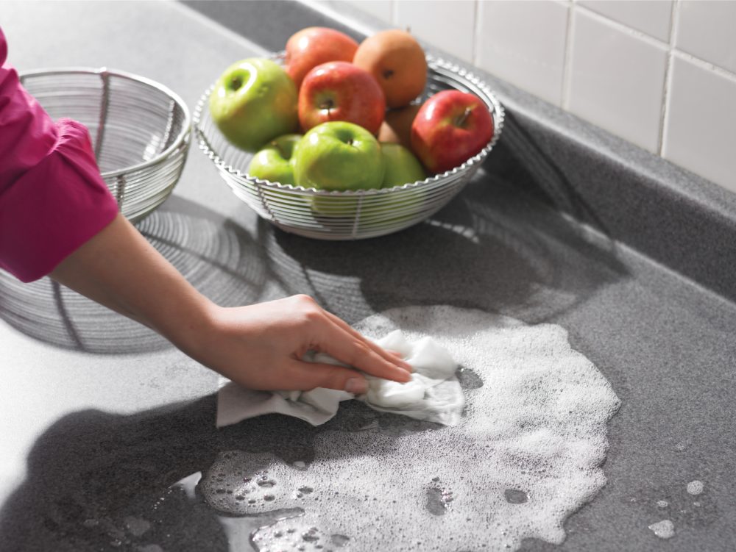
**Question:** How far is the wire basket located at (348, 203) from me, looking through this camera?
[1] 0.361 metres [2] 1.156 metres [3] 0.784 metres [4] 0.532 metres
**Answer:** [2] 1.156 metres

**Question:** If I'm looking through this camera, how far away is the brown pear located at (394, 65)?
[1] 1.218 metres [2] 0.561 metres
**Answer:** [1] 1.218 metres

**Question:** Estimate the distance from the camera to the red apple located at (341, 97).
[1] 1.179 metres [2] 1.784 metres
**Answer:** [1] 1.179 metres

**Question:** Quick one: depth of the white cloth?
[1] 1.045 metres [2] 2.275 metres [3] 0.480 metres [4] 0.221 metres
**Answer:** [1] 1.045 metres

